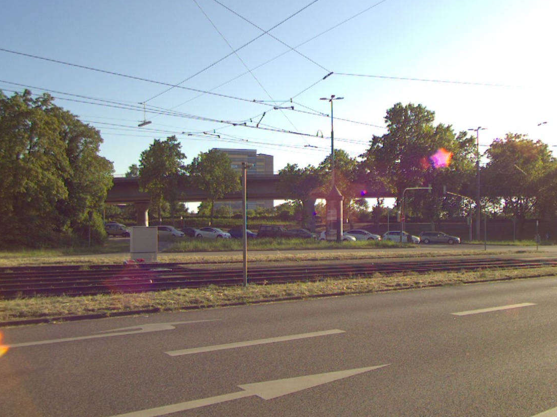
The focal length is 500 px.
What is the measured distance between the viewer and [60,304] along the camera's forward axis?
8.68m

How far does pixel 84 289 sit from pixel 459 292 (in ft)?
28.9

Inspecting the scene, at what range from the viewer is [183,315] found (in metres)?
8.47

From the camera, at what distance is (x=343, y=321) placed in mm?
8010

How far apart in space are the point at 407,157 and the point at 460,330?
58150mm

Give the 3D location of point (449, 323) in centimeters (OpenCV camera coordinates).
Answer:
(272, 177, 798)

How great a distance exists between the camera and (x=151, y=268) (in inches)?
748

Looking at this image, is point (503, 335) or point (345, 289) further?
point (345, 289)

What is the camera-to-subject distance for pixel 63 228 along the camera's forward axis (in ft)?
136

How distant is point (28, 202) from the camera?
42.5 meters

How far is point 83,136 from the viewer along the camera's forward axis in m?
40.6

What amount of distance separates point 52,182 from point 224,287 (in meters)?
27.5

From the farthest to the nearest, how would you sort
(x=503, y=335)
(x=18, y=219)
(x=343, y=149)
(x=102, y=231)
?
(x=343, y=149) > (x=102, y=231) > (x=18, y=219) > (x=503, y=335)

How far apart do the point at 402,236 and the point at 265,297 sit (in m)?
49.1

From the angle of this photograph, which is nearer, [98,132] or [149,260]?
[149,260]

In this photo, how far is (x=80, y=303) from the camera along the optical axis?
8.99 metres

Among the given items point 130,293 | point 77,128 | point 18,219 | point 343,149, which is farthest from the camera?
point 343,149

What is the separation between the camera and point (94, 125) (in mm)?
42374

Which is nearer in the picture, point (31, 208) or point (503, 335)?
point (503, 335)

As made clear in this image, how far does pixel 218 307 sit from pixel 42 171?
31640 mm

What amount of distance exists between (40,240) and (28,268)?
63.7ft

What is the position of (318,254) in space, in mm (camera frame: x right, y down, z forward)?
(2166, 2437, 27210)

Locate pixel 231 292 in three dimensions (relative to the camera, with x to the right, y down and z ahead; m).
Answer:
(-1.05, 1.79, 10.87)
